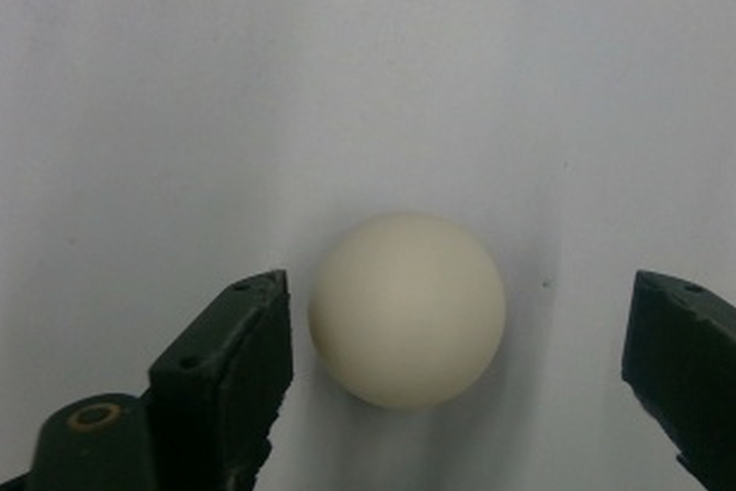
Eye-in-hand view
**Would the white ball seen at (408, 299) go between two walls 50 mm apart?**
Yes

